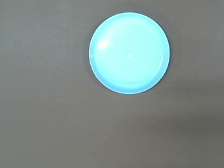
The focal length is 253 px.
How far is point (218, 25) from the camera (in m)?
0.59
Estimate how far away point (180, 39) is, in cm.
59.2
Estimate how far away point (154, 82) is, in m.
0.59
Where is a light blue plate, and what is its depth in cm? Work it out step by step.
Pixel: (129, 52)
Endpoints: (100, 82), (157, 24)
Apparent size = sqrt((157 - 100)^2 + (82 - 24)^2) = 81 px
Actual size ≈ 18.6 cm
Depth = focal length * actual size / apparent size = 253 * 18.6 / 81 = 58.1 cm
